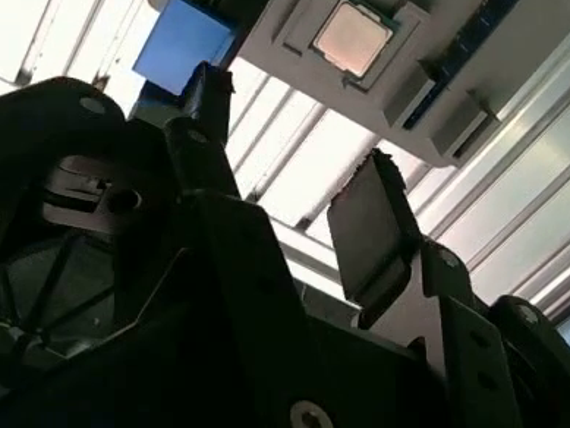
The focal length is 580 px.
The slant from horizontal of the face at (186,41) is 1°.
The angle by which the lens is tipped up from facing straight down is 35°.
